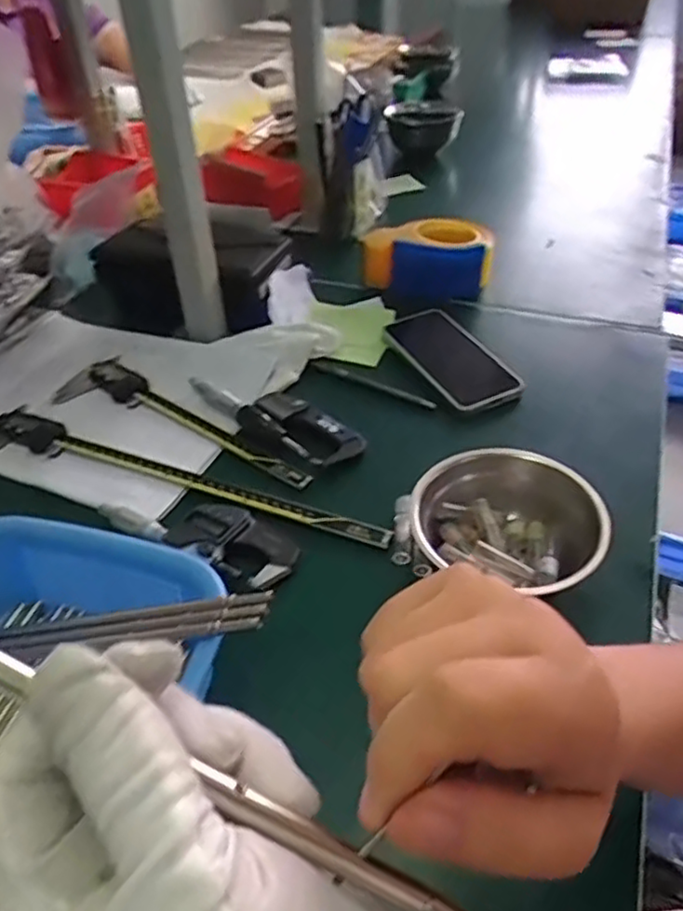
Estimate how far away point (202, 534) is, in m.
0.50
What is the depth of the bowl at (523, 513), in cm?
47.6
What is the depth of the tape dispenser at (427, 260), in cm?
77.3
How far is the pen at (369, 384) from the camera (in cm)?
63.6
